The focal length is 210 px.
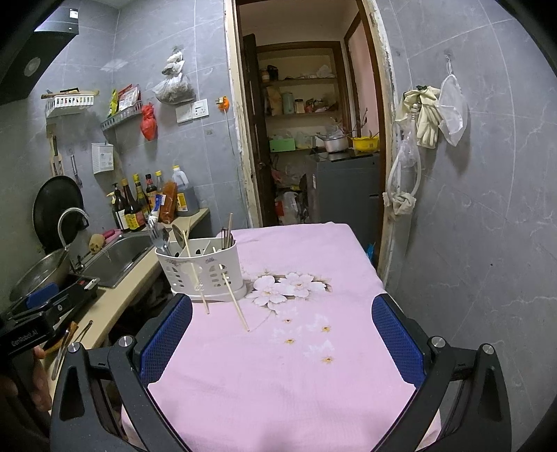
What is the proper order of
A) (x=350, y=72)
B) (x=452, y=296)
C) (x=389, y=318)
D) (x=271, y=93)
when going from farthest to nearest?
(x=271, y=93), (x=350, y=72), (x=452, y=296), (x=389, y=318)

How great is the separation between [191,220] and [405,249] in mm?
1153

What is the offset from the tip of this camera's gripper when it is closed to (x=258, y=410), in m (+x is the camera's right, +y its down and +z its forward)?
(-0.031, 0.207, 0.093)

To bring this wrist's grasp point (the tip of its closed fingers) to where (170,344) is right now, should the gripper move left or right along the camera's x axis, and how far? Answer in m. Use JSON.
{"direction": "left", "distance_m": 0.050}

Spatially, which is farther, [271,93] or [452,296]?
[271,93]

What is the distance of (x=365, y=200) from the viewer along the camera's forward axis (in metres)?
1.38

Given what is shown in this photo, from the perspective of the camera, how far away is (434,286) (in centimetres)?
76.8

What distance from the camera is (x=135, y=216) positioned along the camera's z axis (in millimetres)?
858

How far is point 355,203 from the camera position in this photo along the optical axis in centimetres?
138.7

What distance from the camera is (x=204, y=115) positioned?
0.85m

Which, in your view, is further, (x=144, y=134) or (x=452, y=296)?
(x=144, y=134)

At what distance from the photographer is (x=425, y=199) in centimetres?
82.2

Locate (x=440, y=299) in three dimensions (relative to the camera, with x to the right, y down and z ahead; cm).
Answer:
(70.3, 28.2, 70.9)

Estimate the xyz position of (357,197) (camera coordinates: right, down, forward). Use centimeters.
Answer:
(51.9, -25.1, 136.7)

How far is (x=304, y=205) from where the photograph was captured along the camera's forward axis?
6.570 feet

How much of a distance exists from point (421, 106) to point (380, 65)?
33.6 cm

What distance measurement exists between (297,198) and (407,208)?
124.9cm

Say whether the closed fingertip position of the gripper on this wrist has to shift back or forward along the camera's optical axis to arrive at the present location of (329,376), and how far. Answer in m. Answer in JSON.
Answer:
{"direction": "forward", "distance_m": 0.133}

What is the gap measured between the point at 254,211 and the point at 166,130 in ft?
2.08

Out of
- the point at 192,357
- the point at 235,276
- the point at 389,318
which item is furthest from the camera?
the point at 235,276

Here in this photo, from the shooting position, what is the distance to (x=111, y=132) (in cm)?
83.4

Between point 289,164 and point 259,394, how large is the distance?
2.11 m

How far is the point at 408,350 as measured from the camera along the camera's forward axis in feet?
0.21

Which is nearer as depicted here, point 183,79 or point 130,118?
point 183,79

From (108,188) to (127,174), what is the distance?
0.521ft

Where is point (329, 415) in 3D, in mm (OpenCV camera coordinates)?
(67, 242, 204)

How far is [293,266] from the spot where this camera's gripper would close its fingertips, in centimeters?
41.7
